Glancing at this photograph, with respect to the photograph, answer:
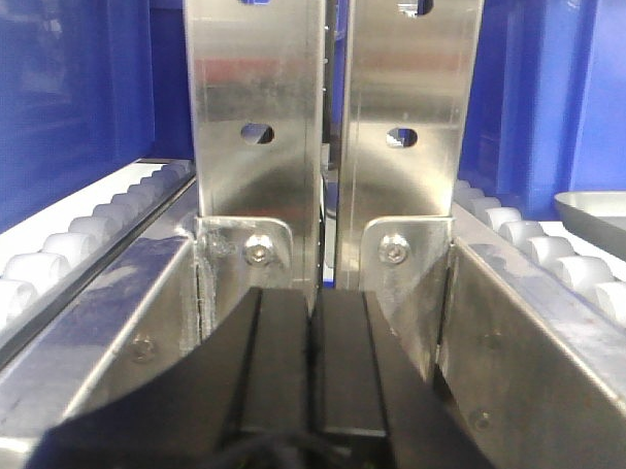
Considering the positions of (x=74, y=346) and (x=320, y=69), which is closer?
(x=74, y=346)

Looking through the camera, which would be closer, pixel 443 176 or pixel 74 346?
pixel 74 346

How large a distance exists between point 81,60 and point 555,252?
0.321 meters

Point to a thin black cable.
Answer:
(252, 455)

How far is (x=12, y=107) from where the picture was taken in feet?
0.864

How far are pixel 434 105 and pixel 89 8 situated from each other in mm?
268

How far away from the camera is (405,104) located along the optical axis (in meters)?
0.187

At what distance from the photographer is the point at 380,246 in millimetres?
215

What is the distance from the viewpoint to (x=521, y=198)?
36.9cm

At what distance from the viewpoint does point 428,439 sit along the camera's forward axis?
0.210ft

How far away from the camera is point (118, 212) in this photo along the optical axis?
336 millimetres

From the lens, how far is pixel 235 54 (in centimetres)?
17.8

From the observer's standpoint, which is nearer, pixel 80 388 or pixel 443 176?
pixel 80 388

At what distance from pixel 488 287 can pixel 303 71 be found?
0.107 meters

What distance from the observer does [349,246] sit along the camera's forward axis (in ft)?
0.713

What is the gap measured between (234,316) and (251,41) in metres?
0.112

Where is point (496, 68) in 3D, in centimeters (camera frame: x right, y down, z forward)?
(14.1, -12.8, 39.3)

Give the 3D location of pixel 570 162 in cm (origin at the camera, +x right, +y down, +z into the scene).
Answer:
(17.0, -4.8, 34.1)
